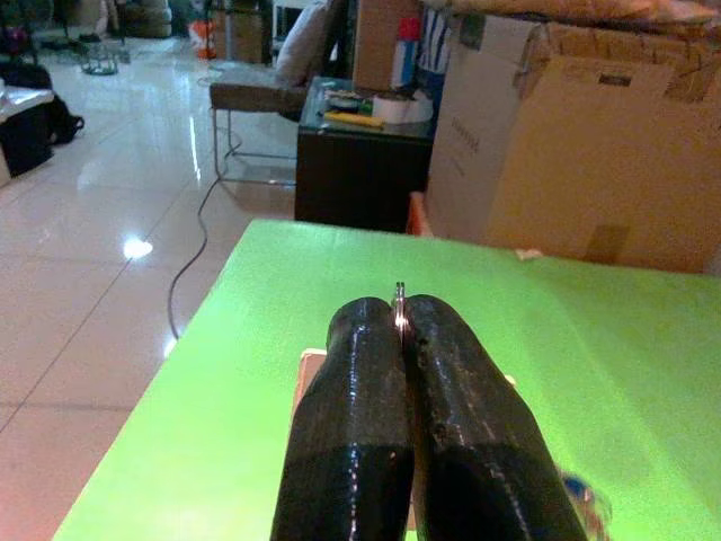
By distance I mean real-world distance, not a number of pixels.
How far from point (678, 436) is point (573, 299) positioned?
0.179 m

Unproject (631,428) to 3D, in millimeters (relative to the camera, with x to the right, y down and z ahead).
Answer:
(211, 125, 352)

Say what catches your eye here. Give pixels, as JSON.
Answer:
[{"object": "thin metal ring", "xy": [400, 296]}]

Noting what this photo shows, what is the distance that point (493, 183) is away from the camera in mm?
549

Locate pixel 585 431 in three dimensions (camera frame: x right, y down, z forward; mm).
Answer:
(171, 124, 344)

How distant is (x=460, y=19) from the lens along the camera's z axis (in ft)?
2.369

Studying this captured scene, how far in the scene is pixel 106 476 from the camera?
275 mm

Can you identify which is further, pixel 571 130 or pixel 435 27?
pixel 435 27

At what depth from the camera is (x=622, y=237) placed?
1.893ft

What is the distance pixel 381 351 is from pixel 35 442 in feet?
3.496

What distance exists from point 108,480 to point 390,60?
1157 mm

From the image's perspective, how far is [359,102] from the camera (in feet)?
3.414

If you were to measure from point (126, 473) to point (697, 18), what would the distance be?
67.5cm

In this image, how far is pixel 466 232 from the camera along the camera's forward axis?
2.077 ft

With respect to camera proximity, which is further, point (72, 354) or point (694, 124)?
point (72, 354)

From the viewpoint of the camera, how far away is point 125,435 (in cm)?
30.0

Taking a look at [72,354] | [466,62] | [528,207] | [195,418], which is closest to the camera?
[195,418]

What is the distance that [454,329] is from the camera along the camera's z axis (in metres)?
0.077
